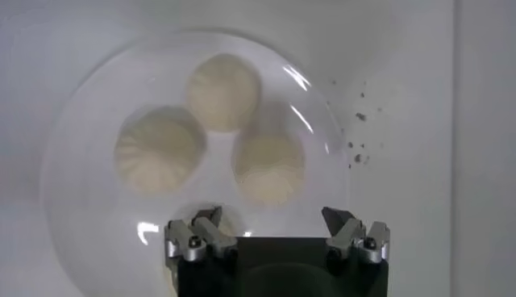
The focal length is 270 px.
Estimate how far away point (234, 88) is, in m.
0.307
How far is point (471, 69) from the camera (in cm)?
38.9
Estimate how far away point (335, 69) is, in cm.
34.4
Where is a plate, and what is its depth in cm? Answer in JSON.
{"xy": [81, 154], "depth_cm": 26.4}
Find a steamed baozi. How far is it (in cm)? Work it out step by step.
Location: (222, 91)
Opposite edges: (205, 126), (241, 58)
Size in pixels = √((241 - 205)² + (126 - 58)²) = 77 px
Real size ≈ 8.8 cm
Distance from the camera = focal length · real size / size in pixels = 270 · 8.8 / 77 = 30.9 cm
